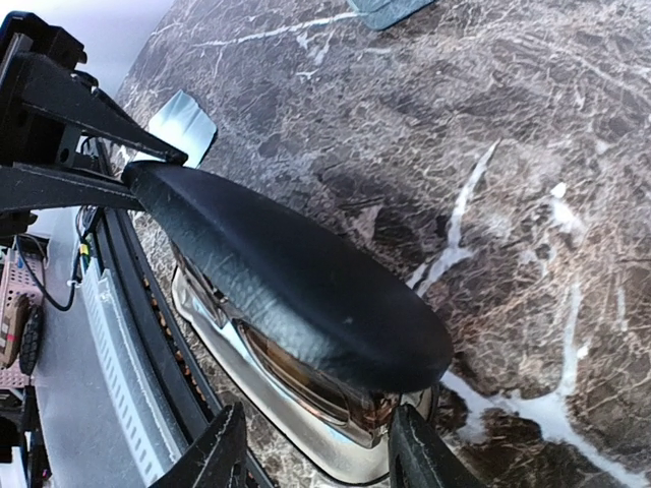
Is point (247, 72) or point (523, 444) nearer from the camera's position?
point (523, 444)

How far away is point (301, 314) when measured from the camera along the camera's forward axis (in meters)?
0.066

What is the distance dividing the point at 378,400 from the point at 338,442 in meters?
0.036

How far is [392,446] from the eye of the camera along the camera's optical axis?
3.66 inches

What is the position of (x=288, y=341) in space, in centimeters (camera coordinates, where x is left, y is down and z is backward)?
(0.5, 1.9, -6.5)

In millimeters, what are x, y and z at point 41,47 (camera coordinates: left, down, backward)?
(125, -90, -107)

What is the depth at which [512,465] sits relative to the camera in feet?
0.289

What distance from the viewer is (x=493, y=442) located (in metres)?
0.095

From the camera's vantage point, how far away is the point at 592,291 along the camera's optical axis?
87 mm

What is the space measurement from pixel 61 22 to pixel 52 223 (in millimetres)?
395

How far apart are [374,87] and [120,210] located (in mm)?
292

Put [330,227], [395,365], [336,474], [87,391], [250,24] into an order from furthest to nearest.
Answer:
[87,391], [250,24], [330,227], [336,474], [395,365]

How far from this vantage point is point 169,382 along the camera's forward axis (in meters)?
0.209

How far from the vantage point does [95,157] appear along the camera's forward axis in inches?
16.68

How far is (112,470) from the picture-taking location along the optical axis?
0.779ft

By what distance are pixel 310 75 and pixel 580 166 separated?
154 mm

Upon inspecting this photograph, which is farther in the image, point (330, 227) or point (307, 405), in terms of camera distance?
point (330, 227)
